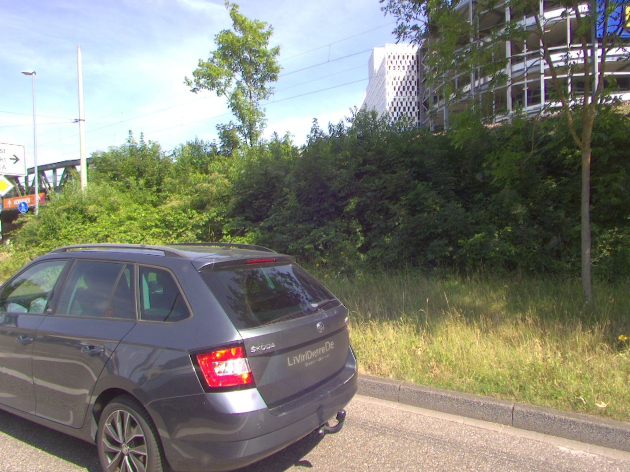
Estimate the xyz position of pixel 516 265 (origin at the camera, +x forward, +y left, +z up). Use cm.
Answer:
(949, -446, -62)

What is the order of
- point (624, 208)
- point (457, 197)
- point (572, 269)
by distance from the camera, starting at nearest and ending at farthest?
point (572, 269) → point (624, 208) → point (457, 197)

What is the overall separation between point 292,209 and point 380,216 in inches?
94.2

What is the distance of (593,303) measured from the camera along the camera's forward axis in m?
7.00

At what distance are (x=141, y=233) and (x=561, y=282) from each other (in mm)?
11165

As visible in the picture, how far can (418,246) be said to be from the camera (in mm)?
10839

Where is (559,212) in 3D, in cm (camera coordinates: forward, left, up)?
(1081, -616, 57)

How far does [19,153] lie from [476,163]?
42.8 feet

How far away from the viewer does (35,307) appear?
3238 millimetres

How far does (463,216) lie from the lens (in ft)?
31.7

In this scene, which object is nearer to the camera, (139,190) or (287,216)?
(287,216)

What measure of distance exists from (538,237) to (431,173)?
3.75m

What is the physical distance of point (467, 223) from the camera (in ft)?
33.2

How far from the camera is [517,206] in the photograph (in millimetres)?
10147

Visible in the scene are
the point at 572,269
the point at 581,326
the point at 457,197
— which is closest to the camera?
the point at 581,326

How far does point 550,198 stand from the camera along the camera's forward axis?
12097 mm

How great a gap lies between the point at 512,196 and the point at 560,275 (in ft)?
7.49

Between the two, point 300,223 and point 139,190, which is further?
point 139,190

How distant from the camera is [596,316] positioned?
21.6 feet

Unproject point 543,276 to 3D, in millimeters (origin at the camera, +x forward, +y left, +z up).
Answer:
(9129, -4854, -834)

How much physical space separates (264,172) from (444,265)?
579 centimetres

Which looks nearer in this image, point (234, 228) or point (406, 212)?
point (406, 212)

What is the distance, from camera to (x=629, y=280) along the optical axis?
8569mm
